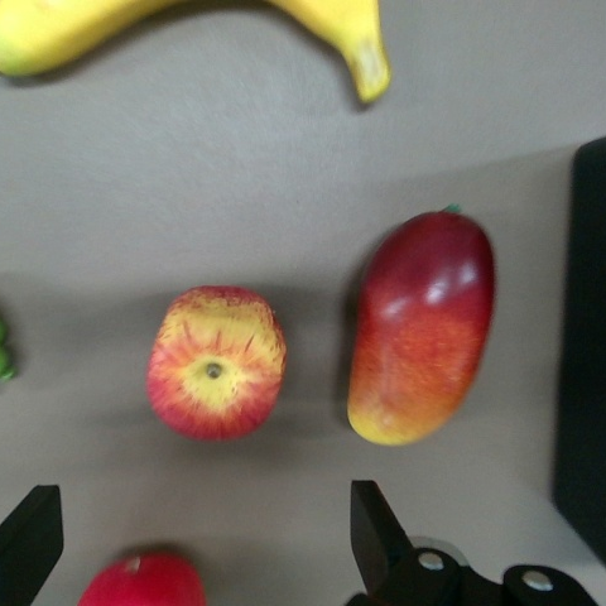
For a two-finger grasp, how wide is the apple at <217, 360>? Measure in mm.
58
